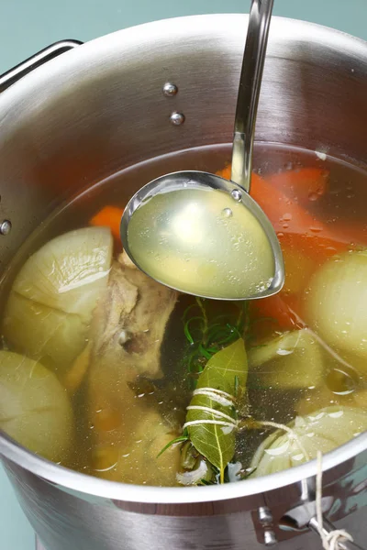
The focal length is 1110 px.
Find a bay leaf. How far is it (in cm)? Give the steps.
Pixel: (221, 380)
Opposite edges: (221, 481), (236, 340)
Size in the image = √((236 - 221)² + (481 - 340)²) = 142 px
Actual size ≈ 7.4 cm
Depth = focal length · actual size / size in the image = 1110 · 7.4 / 142 = 57.8 cm
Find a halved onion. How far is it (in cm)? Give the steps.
Pixel: (68, 271)
Opposite edges: (28, 299), (112, 240)
Size in the image = √((112 - 28)² + (299 - 240)²) = 103 px
Actual size ≈ 6.1 cm
Depth = focal length · actual size / size in the image = 1110 · 6.1 / 103 = 65.7 cm
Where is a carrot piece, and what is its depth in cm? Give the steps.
Pixel: (302, 183)
Opposite edges: (266, 180), (328, 185)
Size in the image = √((328 - 266)² + (185 - 180)²) = 62 px
Actual size ≈ 3.9 cm
Depth = focal length · actual size / size in the image = 1110 · 3.9 / 62 = 69.8 cm
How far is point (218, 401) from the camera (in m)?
0.58
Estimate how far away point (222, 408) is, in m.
0.57
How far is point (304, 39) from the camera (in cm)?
65.1
